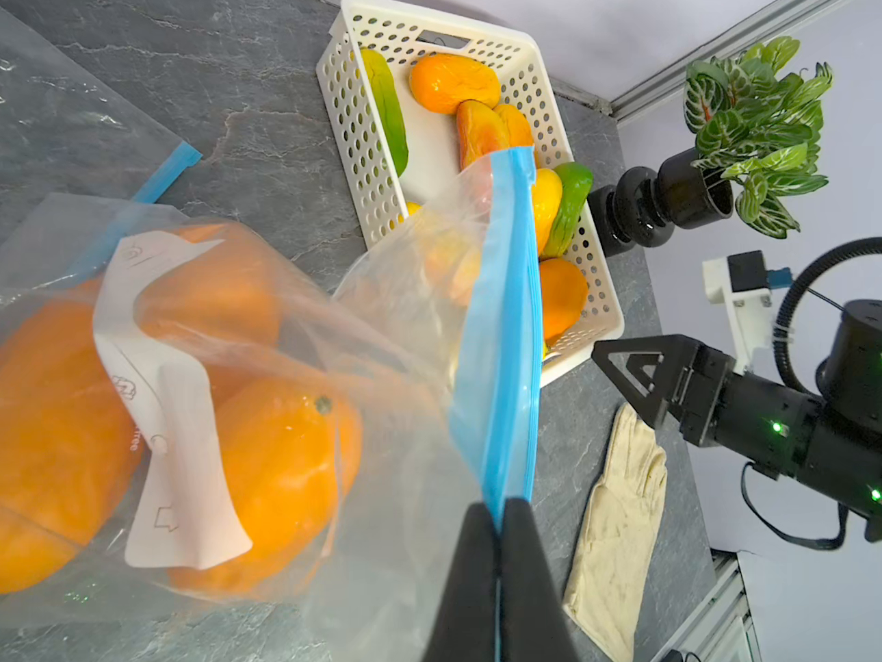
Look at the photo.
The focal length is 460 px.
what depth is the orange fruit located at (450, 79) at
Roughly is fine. It's roughly 48 centimeters from the lens.
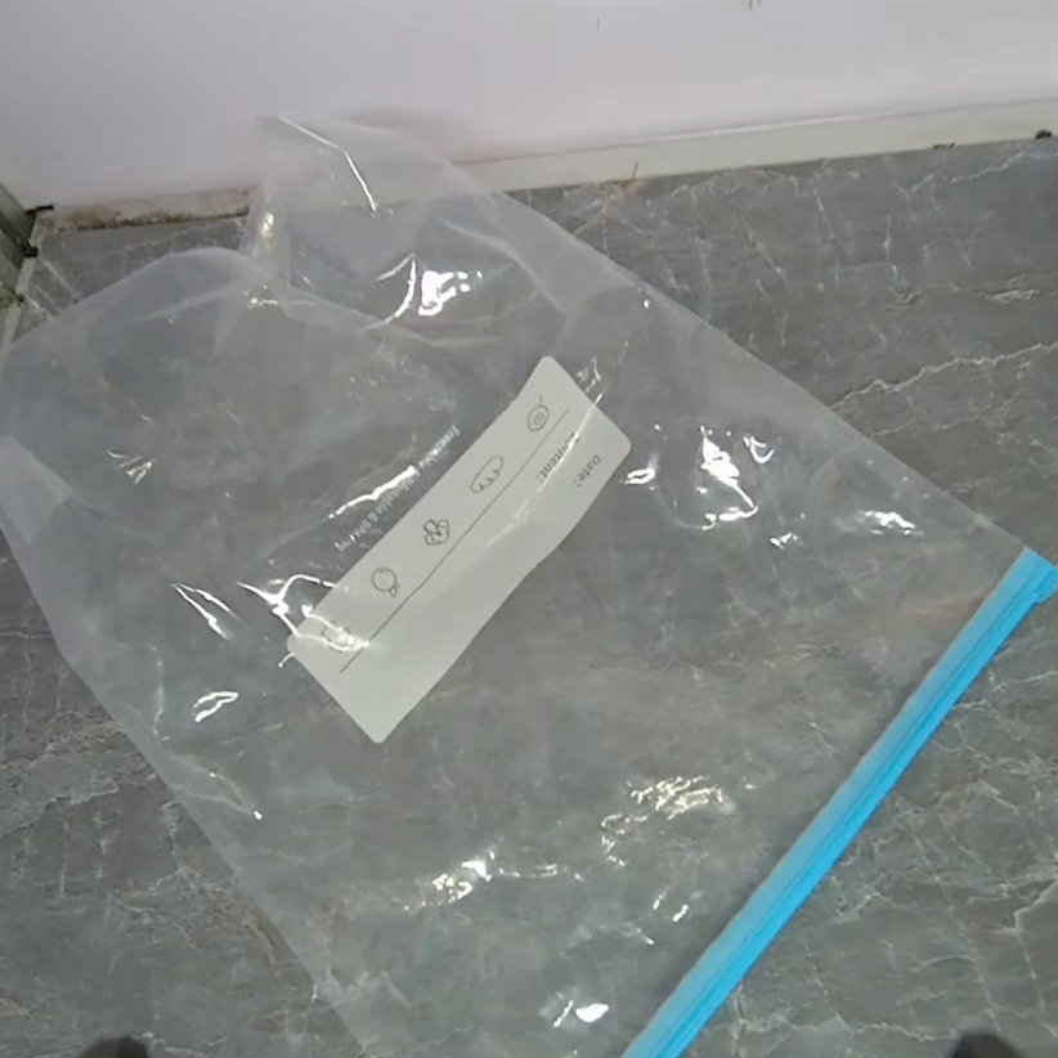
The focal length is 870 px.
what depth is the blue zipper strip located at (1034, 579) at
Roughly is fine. It's roughly 29 centimeters from the lens.
